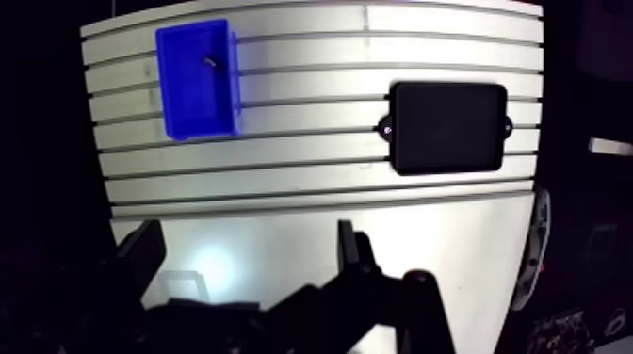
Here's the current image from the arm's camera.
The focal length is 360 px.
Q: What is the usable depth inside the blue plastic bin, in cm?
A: 7.1
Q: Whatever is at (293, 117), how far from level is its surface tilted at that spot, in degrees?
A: 0
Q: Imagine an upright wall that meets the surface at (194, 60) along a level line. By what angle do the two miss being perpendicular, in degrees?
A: 1
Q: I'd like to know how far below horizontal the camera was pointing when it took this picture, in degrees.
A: 73
